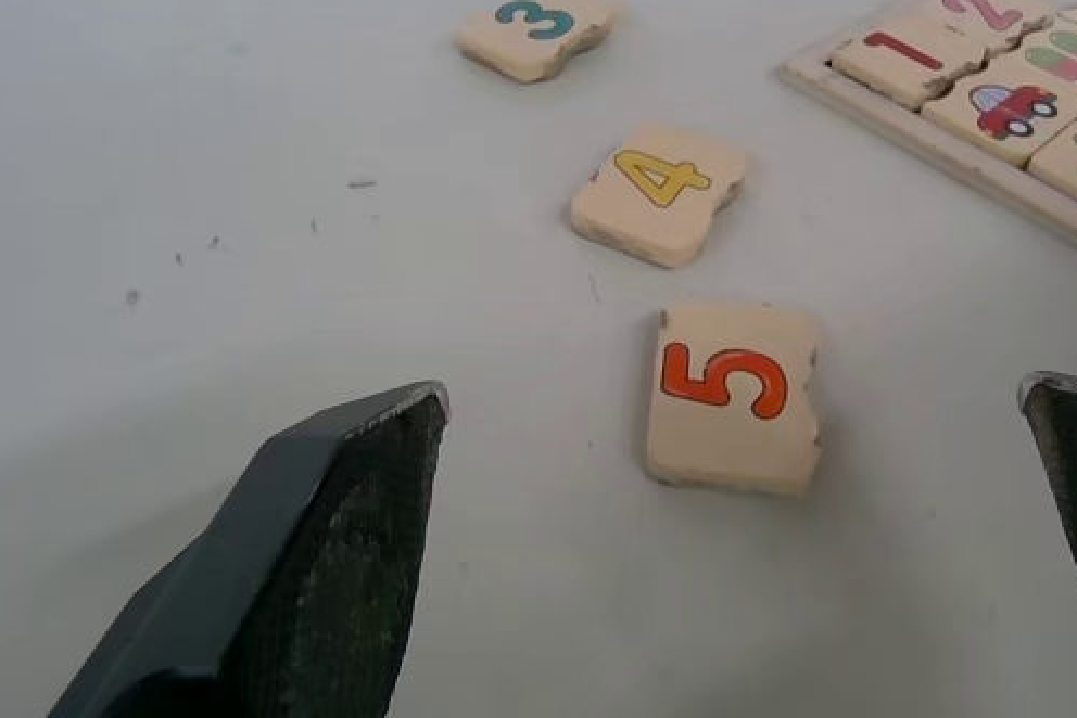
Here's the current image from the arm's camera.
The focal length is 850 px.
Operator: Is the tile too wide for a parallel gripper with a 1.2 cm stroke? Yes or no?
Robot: yes
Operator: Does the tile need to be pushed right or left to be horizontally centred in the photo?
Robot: left
